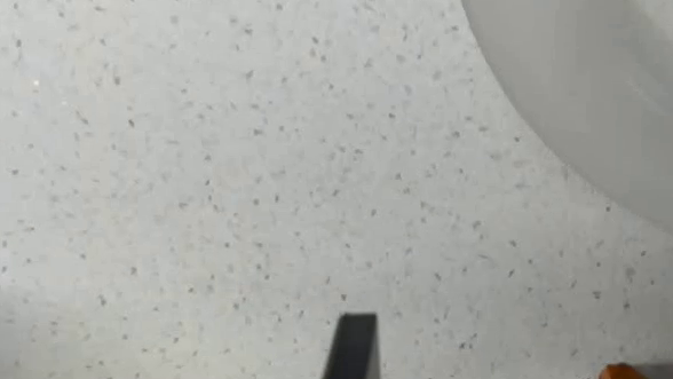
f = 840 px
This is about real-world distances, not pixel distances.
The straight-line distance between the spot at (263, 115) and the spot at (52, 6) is 91 millimetres.
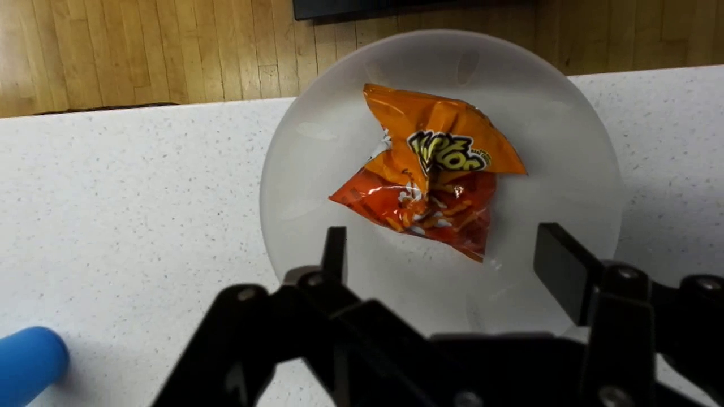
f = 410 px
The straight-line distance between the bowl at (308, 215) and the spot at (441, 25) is 980 millimetres.
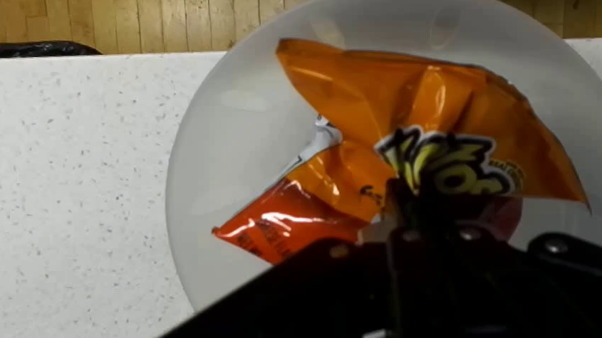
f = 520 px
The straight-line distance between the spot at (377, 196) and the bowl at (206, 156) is 103 millimetres.
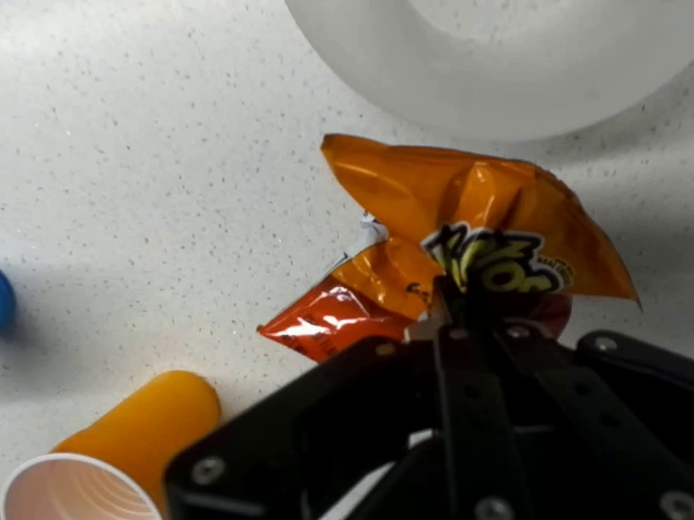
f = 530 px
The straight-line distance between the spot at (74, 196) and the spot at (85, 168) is 22 millimetres.
